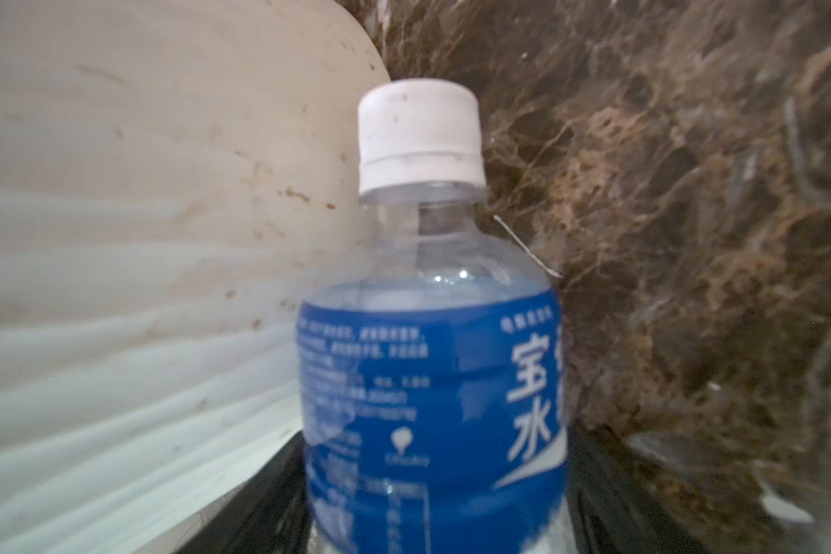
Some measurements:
I can touch the bottle with my fingertips by moving 0.7 centimetres to the right, 3.9 centimetres up and 1.5 centimetres back.
From the hand camera's perspective, the white cap is offset from the gripper centerline by 7.3 centimetres up.
In camera coordinates, the white cap has a depth of 7.9 centimetres.
